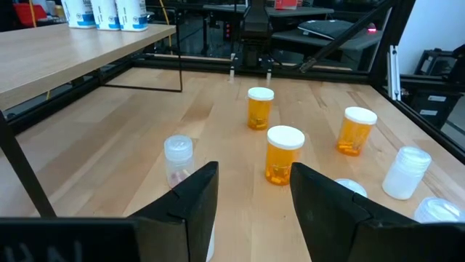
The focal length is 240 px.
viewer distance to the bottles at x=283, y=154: 11.1 inches
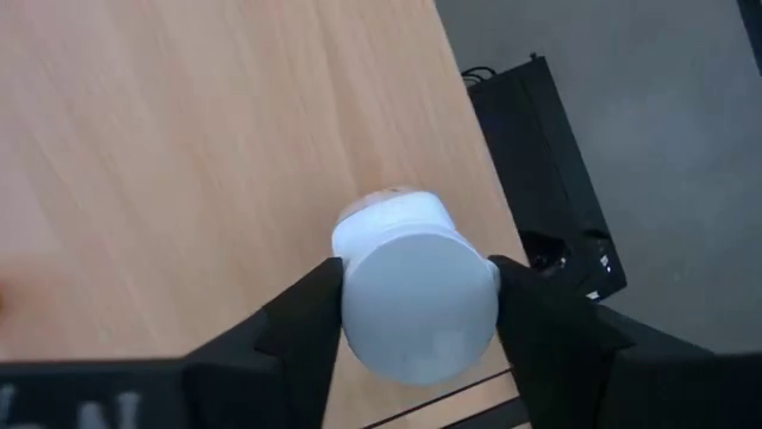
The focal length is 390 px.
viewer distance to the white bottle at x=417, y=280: 3.6 inches
